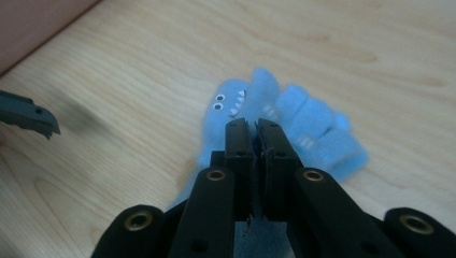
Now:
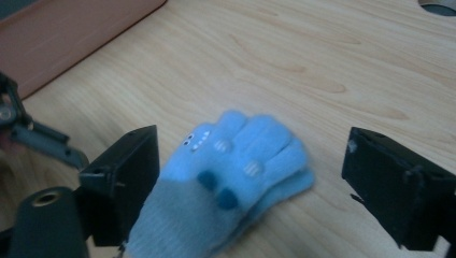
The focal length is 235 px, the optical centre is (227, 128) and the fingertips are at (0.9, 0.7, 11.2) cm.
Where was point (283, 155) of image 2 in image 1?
[333, 135]
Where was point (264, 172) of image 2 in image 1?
[319, 148]
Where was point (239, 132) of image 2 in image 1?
[278, 101]
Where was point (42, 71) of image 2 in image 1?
[1, 53]
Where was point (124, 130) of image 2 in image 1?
[130, 121]
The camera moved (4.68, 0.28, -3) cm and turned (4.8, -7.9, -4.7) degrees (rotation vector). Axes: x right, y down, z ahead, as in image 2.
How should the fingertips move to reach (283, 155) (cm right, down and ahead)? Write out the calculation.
Same point in image 1: (333, 135)
Lens distortion: small
Without the rotation = (333, 135) rotated by (-4.8, 7.9, 4.7) degrees = (374, 167)
Shift in x = 374 − 283 = 91 px
Pixels from centre = 374 − 227 = 147 px
Depth = (focal length × move right − pixels from centre × move ahead) / shift = (235 × 4.68 − 147 × (-3)) / 91 = (1099.8 − (-441)) / 91 = 1540.8 / 91 = 16.9 cm
Right of the camera = (x − centre x) × depth / focal length = (283 − 227) × 16.9 / 235 = 4.0 cm
Down from the camera = (y − centre y) × depth / focal length = (155 − 128) × 16.9 / 235 = 1.9 cm
From the fingertips = (right, down, depth) − fingertips = (4.0, 1.9, 16.9) − (0.9, 0.7, 11.2) = (3.1, 1.2, 5.7) cm
Would closing now pinch that exact spot? no
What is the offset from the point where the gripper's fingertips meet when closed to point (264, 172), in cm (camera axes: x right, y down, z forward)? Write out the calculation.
Same point in image 1: (319, 148)
Lens distortion: small
Without the rotation = (319, 148) rotated by (-4.8, 7.9, 4.7) degrees = (357, 180)
Shift in x = 357 − 264 = 93 px
Pixels from centre = 357 − 227 = 130 px
Depth = (focal length × move right − pixels from centre × move ahead) / shift = (235 × 4.68 − 130 × (-3)) / 93 = (1099.8 − (-390)) / 93 = 1489.8 / 93 = 16.0 cm
Right of the camera = (x − centre x) × depth / focal length = (264 − 227) × 16.0 / 235 = 2.5 cm
Down from the camera = (y − centre y) × depth / focal length = (172 − 128) × 16.0 / 235 = 3.0 cm
From the fingertips = (right, down, depth) − fingertips = (2.5, 3.0, 16.0) − (0.9, 0.7, 11.2) = (1.6, 2.3, 4.8) cm
Would closing now pinch that exact spot? no
